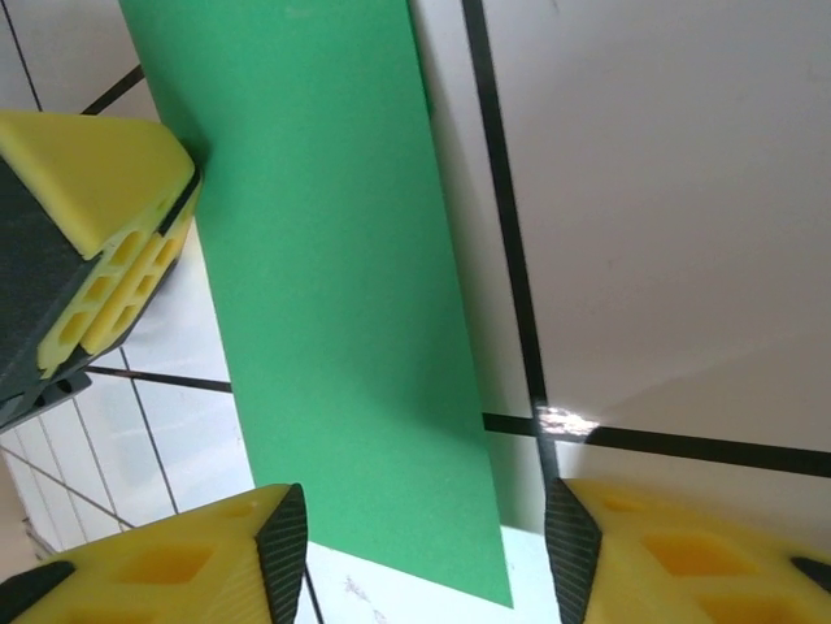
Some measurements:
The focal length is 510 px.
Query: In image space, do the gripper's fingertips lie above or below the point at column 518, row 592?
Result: Above
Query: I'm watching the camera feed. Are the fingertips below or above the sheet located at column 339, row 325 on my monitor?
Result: Below
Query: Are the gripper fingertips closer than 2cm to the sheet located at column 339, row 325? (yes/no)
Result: No
